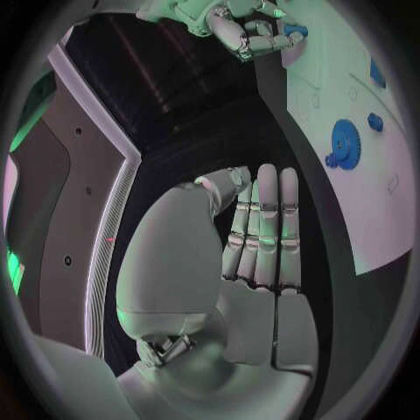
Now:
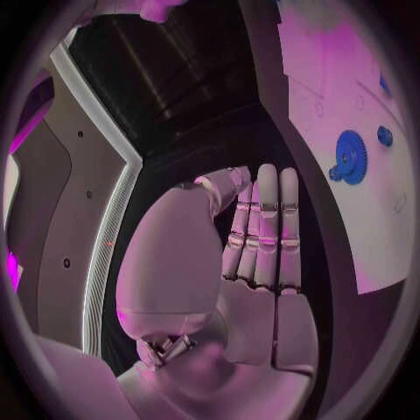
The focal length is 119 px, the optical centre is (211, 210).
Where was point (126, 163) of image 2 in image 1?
[125, 158]
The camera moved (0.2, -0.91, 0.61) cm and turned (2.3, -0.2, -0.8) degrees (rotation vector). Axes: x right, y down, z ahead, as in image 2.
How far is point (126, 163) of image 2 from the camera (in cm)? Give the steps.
In image 1: (125, 158)
Lens distortion: too large to triangulate
Depth by eye ≈ 163.6 cm
